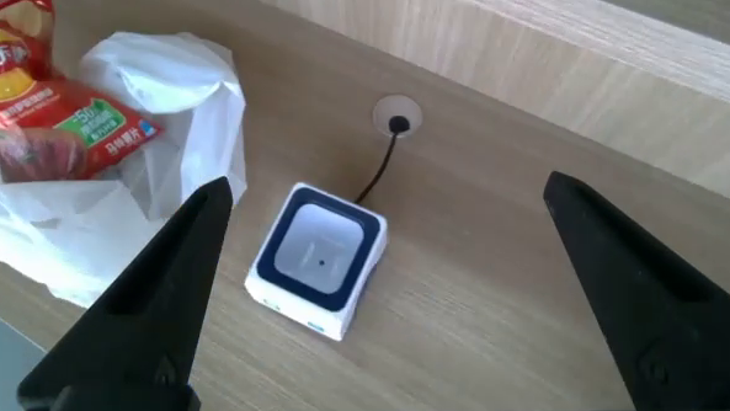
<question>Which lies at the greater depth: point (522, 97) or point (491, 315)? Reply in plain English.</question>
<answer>Looking at point (522, 97) and point (491, 315), the one further back is point (522, 97).</answer>
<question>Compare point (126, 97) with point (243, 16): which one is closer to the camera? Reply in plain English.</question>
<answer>Of point (126, 97) and point (243, 16), the camera is closer to point (126, 97).</answer>
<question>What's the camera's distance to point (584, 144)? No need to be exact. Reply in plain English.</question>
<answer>The range from the camera to point (584, 144) is 0.47 m.</answer>
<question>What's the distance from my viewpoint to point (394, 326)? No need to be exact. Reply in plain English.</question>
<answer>Point (394, 326) is at a depth of 0.38 m.</answer>
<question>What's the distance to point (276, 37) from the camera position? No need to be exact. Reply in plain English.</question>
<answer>The distance between the lens and point (276, 37) is 0.53 m.</answer>
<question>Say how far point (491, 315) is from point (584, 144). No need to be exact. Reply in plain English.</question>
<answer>In the real scene, point (491, 315) and point (584, 144) are separated by 0.23 m, point to point.</answer>
